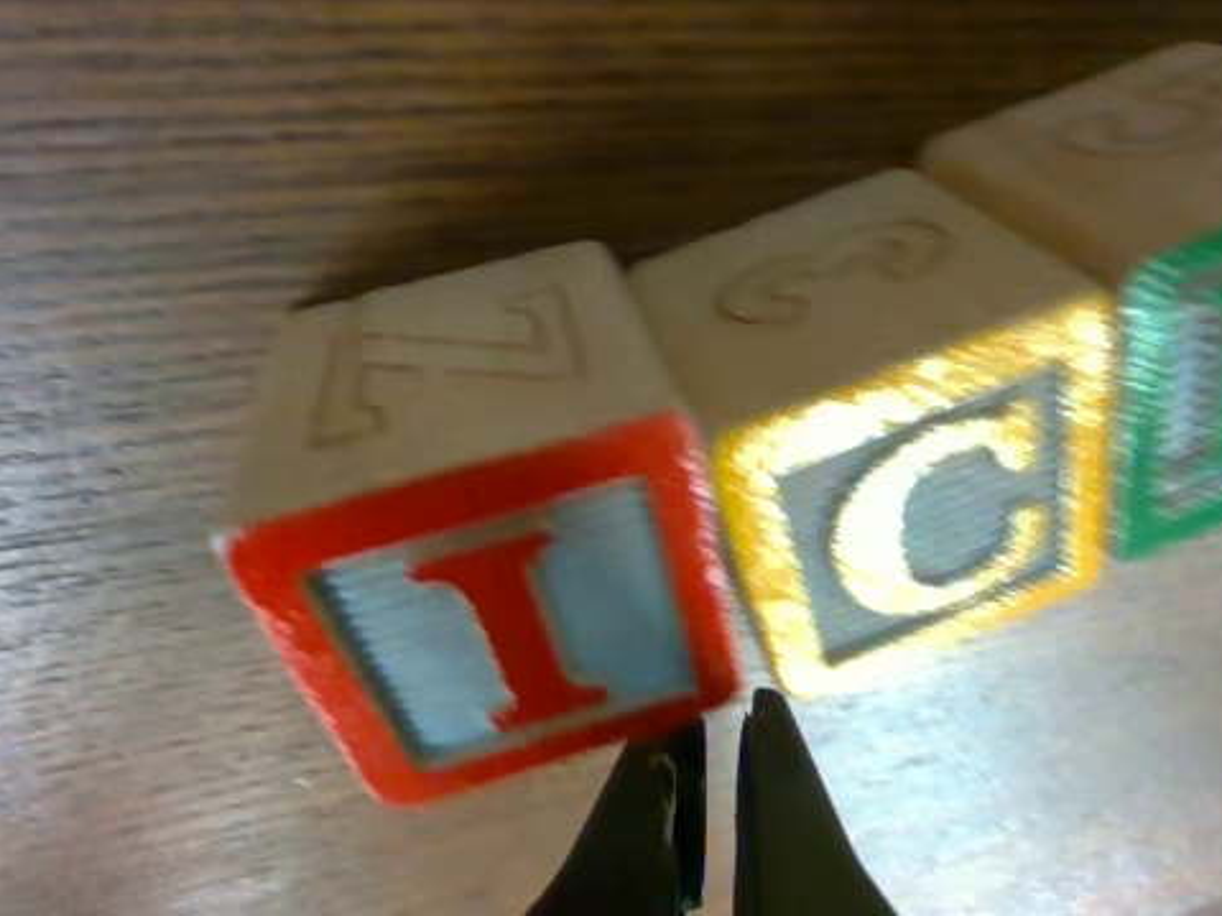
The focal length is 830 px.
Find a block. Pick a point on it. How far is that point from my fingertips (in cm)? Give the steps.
Where the fingertips would meet: at (683, 752), depth ≈ 9.5 cm
Block: at (470, 534), depth ≈ 5.1 cm
Forward = object depth - fingertip depth = 5.1 - 9.5 = -4.4 cm
Right of the fingertips ≈ -1.3 cm
Down from the fingertips ≈ -2.9 cm
Straight-line distance = sqrt(forward^2 + right^2 + down^2) = sqrt((-4.4)^2 + (-1.3)^2 + (-2.9)^2) = 5.4 cm
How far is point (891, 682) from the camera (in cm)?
12.4
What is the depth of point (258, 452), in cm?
5.4
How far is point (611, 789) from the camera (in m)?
0.076
